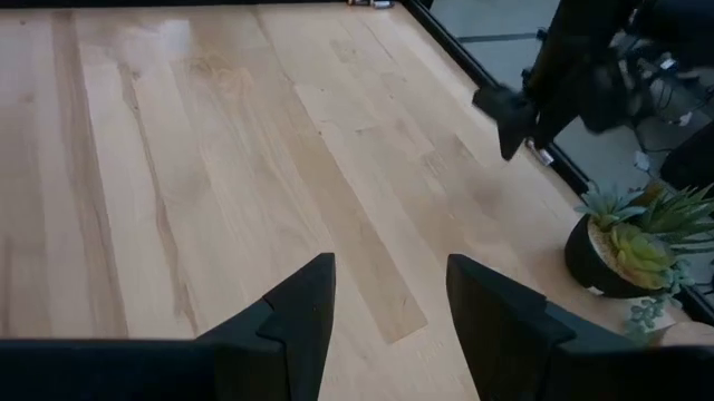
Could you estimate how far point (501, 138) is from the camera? From the lens, point (501, 138) is about 427 mm away.
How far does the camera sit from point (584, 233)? The camera sees point (584, 233) at a depth of 374 mm.
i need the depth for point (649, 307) Seen from the camera, point (649, 307) lies at a depth of 369 mm.
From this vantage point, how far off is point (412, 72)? Point (412, 72) sits 572 mm from the camera.
